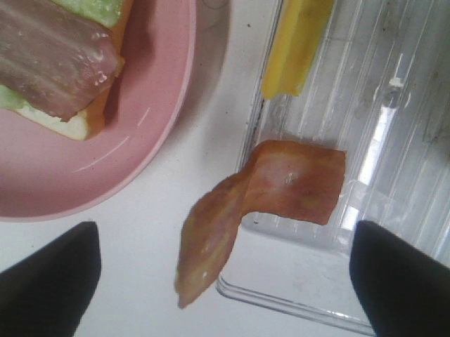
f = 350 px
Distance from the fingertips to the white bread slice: 10.0 cm.
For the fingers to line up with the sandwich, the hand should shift 7.3 cm left.
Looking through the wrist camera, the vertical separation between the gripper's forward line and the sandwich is 5.4 cm up.
